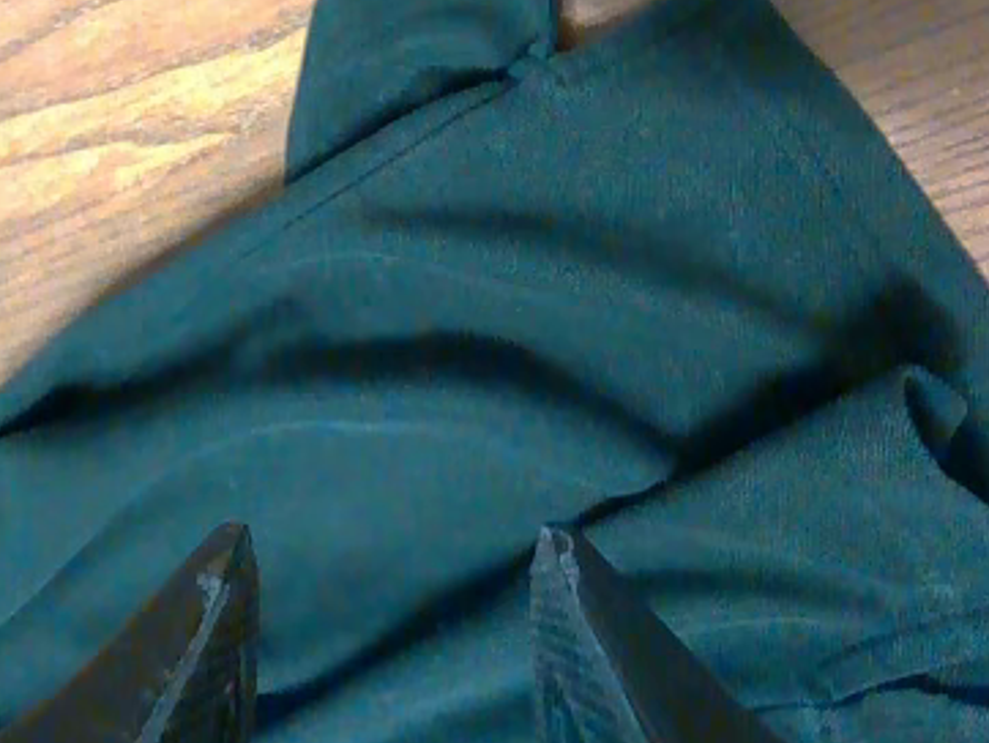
**How far is it from the fingertips to the dark fabric at (596, 304)? Answer in a sentence.**
Measured at the fingertips, my distance to the dark fabric at (596, 304) is 5.1 inches.

